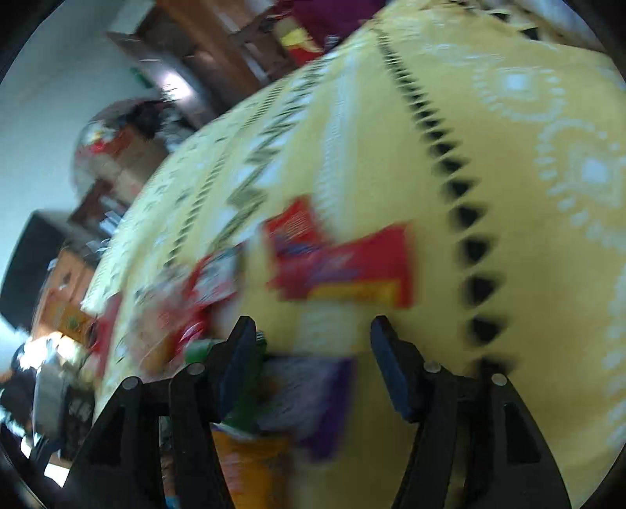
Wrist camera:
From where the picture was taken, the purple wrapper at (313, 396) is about 0.100 m away.
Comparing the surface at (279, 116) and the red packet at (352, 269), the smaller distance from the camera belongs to the red packet at (352, 269).
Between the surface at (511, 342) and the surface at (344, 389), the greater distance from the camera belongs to the surface at (344, 389).
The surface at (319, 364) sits 0.108 m from the camera.
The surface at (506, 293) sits 0.072 m from the camera.
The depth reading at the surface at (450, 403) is 0.052 m.
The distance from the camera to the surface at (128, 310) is 0.317 m.
